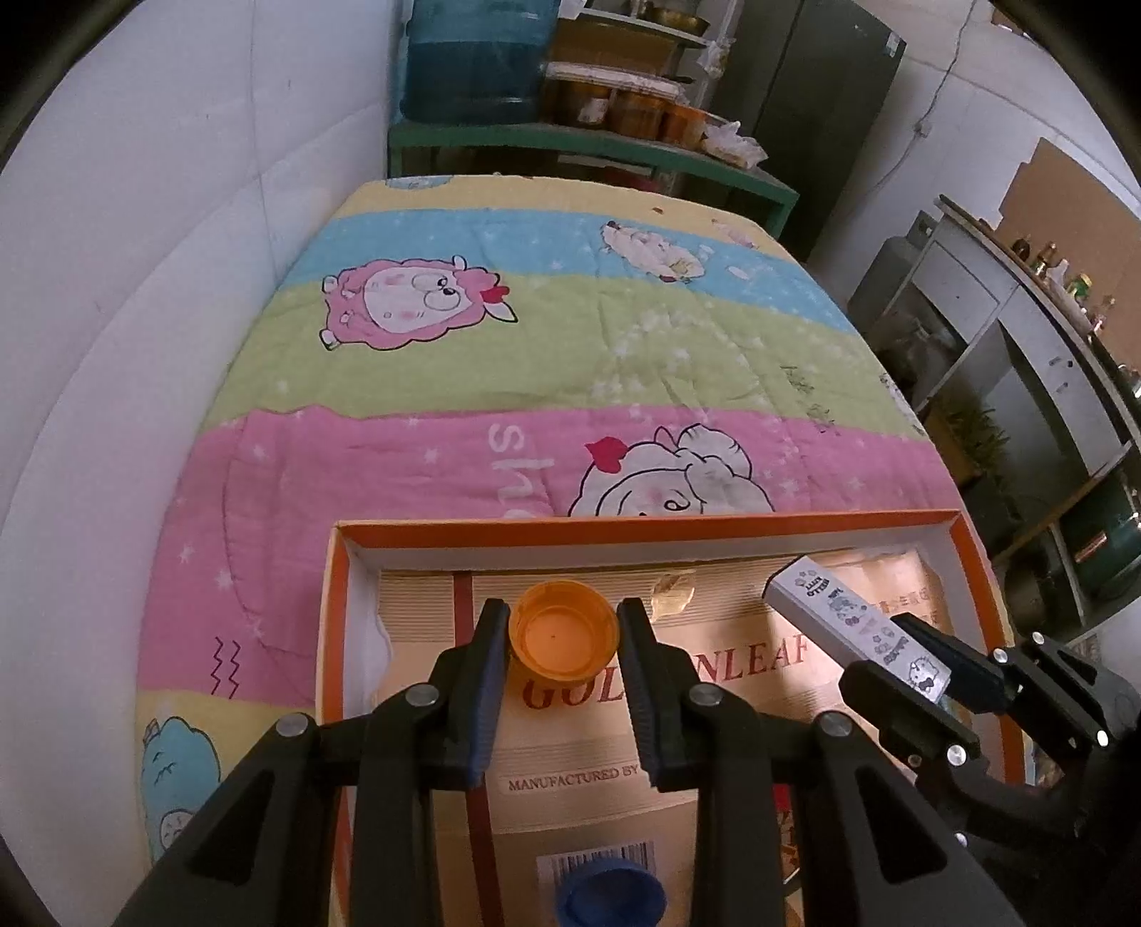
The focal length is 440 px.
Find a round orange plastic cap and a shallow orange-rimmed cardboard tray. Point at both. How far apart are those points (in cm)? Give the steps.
Round orange plastic cap: at (560, 629), depth ~ 12.0 cm
Shallow orange-rimmed cardboard tray: at (406, 587), depth ~ 13.7 cm
Gap in the image plane ~ 5.2 cm
Depth gap = 13.7 - 12.0 = 1.7 cm
Total distance = sqrt(gap in the image plane**2 + depth gap**2) = sqrt(5.2**2 + 1.7**2) = 5.5 cm
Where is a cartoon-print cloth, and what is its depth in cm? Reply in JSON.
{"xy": [469, 346], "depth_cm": 21.1}
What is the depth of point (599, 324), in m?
0.238
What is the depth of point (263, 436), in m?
0.161
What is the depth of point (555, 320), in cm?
23.4
